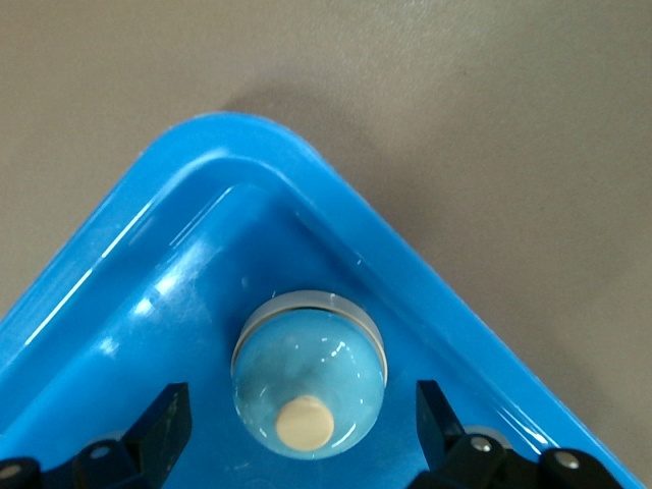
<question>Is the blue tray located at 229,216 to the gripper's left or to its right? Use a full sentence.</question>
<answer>With the gripper as reference, the blue tray located at 229,216 sits to the left.</answer>
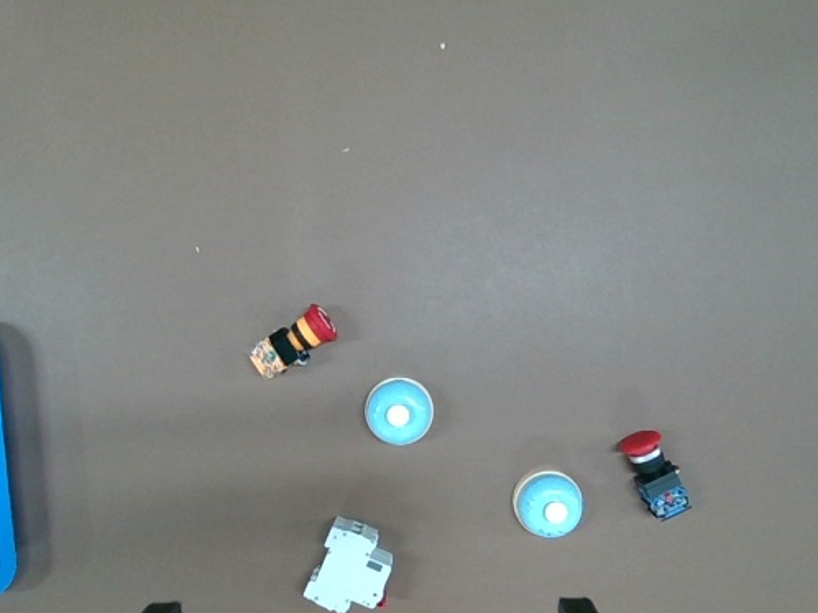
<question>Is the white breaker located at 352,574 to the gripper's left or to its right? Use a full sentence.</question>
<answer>With the gripper as reference, the white breaker located at 352,574 sits to the left.</answer>
